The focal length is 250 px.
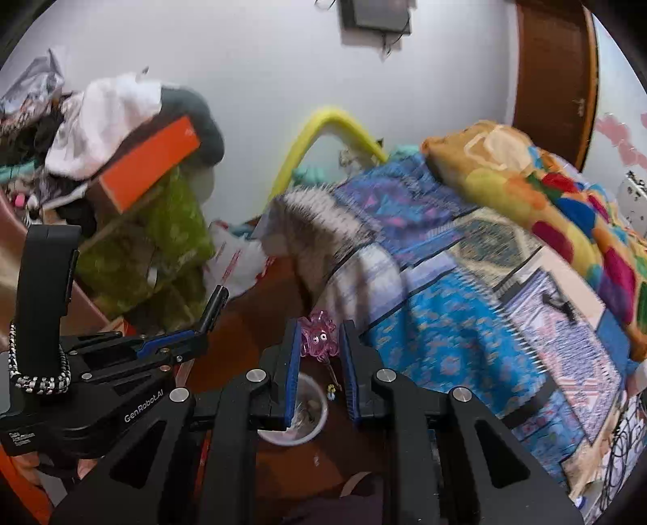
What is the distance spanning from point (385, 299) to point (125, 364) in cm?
35.0

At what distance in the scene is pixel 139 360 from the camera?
0.119 metres

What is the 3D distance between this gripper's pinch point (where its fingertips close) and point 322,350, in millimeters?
11

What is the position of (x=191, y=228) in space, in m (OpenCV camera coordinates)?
(-0.339, -0.106, 0.613)

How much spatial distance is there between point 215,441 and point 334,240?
1.284ft

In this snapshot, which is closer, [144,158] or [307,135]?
[144,158]

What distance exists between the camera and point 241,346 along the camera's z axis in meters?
0.854

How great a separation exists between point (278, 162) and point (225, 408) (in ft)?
3.913

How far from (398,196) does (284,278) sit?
25.83 inches

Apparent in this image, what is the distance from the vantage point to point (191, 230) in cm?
61.4

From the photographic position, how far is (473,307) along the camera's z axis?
32.8cm

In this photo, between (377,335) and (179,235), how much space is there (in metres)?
0.545

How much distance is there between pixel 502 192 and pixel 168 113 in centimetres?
90.1

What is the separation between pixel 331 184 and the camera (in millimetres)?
567

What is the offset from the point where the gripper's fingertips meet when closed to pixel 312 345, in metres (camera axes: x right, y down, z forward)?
(-0.003, 0.007, 0.003)

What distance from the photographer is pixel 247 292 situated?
3.351 feet

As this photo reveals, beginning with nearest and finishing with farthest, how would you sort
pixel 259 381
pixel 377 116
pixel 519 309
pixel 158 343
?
pixel 259 381 → pixel 158 343 → pixel 519 309 → pixel 377 116

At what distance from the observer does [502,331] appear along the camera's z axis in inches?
11.46

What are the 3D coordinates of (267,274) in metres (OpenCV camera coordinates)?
(-0.213, 0.033, 1.078)

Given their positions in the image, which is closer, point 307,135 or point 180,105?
point 180,105

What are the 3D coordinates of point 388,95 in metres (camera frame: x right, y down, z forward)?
(0.413, -0.980, 1.133)

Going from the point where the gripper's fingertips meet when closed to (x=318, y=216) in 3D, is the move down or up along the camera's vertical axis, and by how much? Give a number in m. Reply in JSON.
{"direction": "up", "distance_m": 0.134}

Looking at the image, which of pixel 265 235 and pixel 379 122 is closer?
pixel 265 235

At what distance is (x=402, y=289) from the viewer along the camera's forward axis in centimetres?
37.8

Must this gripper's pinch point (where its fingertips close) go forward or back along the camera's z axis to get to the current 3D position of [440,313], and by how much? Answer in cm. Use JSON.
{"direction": "forward", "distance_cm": 20.9}

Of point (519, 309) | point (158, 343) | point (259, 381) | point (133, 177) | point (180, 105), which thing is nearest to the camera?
point (259, 381)

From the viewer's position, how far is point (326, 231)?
1.445 ft
